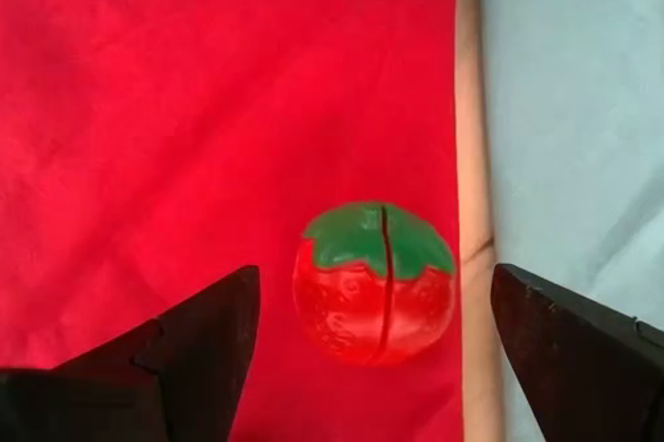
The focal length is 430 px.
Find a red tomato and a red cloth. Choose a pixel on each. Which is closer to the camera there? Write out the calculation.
Red tomato: at (376, 301), depth ~ 10.2 cm
Red cloth: at (137, 139), depth ~ 14.1 cm
Depths: 10.2 < 14.1
Closer: red tomato
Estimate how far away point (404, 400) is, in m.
0.13
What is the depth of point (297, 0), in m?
0.14
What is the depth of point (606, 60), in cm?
13.6
